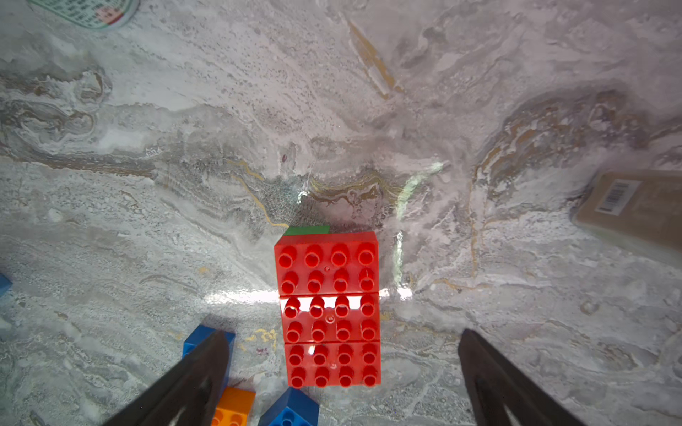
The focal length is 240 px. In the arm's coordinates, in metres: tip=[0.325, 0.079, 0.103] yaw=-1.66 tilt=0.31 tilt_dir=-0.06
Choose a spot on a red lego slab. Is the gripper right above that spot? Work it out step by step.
Red lego slab: at (328, 287)
Spot straight below the gripper: (343, 283)
Error right in the picture ≈ -0.010 m
Error up in the picture ≈ -0.004 m
Picture right, in the arm's axes = (cos(yaw), sin(yaw)) = (cos(-1.66), sin(-1.66)) = (-0.089, -0.996)
Picture up, in the arm's axes = (-sin(yaw), cos(yaw)) = (0.996, -0.089)
Move = error right * picture right + error up * picture up = -0.010 * (-0.089, -0.996) + (-0.004) * (0.996, -0.089) = (-0.003, 0.010) m
New position = tip + move = (0.325, 0.079) + (-0.003, 0.010) = (0.322, 0.089) m
Distance to move = sqrt((-0.003)^2 + 0.010^2) = 0.010 m
Lined up (within 0.02 m)? 0.010 < 0.02, so yes
